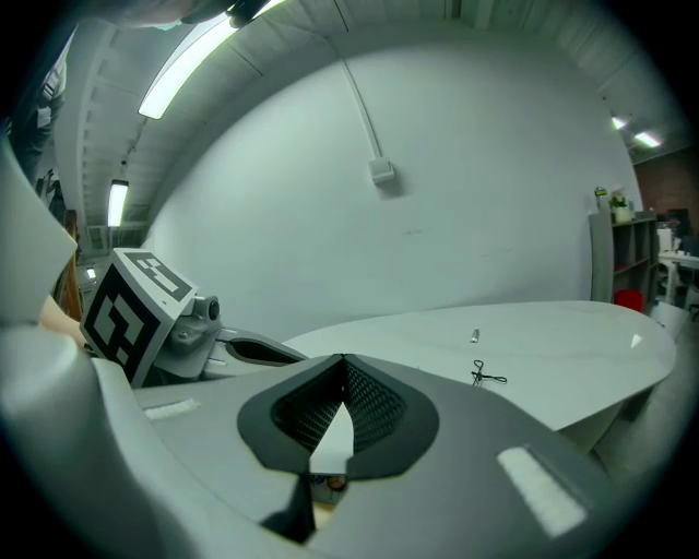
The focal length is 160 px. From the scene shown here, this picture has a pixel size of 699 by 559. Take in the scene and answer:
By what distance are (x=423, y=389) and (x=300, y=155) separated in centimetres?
91.8

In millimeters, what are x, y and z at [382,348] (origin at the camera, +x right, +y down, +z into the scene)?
(97, 207, 439)

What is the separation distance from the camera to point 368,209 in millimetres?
633

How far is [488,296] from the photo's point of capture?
0.54 meters

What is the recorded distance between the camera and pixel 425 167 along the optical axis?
54.2 centimetres

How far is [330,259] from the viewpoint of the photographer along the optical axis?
71.4 centimetres

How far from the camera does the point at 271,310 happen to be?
864mm

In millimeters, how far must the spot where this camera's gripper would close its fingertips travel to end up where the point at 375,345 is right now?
398

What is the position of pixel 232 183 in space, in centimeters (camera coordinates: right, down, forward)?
(-73.1, -57.7, 82.9)

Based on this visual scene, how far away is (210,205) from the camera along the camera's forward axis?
0.92 metres

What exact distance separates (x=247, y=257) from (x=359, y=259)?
2.161 feet

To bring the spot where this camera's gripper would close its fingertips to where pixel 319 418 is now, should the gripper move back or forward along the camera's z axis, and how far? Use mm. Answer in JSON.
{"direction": "back", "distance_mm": 32}

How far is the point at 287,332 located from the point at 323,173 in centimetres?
82.5

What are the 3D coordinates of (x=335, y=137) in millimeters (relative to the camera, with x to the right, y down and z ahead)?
(-58, -627, 615)

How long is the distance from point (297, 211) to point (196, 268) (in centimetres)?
111.0

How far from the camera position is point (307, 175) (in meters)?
0.68

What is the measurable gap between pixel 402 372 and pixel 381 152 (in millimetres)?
754

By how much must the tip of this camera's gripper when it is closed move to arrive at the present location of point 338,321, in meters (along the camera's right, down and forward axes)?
(-0.043, 0.160, 0.642)

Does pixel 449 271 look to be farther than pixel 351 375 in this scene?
Yes

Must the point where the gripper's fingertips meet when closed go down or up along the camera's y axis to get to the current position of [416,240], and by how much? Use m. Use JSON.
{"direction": "up", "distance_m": 0.188}

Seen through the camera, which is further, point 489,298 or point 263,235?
point 263,235

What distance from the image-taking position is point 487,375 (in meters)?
0.23

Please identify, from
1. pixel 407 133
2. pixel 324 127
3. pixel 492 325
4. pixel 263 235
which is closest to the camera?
pixel 492 325

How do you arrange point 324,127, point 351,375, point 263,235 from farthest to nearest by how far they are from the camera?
1. point 263,235
2. point 324,127
3. point 351,375

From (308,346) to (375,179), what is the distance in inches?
25.99

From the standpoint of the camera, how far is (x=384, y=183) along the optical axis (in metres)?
0.60
